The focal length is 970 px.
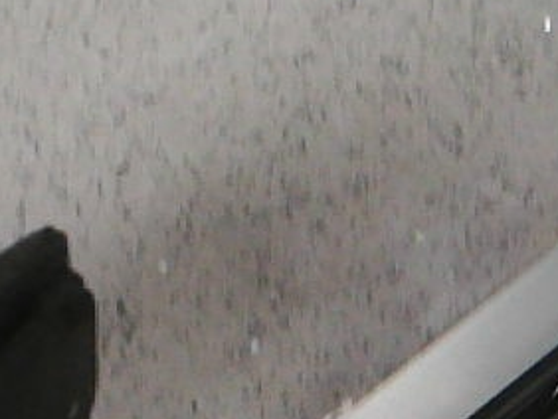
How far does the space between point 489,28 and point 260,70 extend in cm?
7.5

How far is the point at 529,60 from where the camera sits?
0.300 m

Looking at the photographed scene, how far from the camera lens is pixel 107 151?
30.1 centimetres

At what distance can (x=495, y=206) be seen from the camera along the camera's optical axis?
29.3 centimetres

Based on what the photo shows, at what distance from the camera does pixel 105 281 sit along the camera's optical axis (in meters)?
0.295

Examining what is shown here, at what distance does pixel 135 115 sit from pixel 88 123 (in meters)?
0.014

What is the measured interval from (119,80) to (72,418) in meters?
0.207

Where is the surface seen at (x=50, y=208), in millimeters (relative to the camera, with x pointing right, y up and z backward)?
(-67, 1, -299)

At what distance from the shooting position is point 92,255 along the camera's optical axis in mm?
296

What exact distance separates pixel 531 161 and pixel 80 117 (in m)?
0.139

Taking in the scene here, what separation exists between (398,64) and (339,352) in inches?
3.54

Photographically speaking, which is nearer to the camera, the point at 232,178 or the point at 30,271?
the point at 30,271

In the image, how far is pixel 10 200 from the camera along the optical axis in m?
0.300

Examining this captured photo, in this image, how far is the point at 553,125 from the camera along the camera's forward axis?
0.296 m

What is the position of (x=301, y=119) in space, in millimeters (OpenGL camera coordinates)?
(7, 28, -300)

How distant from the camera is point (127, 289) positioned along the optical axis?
0.965 ft

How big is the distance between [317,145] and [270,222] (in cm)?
2.7

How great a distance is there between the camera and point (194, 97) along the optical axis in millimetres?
303

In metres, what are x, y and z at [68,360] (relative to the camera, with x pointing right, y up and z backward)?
(-0.021, -0.015, -0.106)

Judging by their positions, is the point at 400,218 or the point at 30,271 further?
the point at 400,218

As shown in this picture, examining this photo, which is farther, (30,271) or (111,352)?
(111,352)
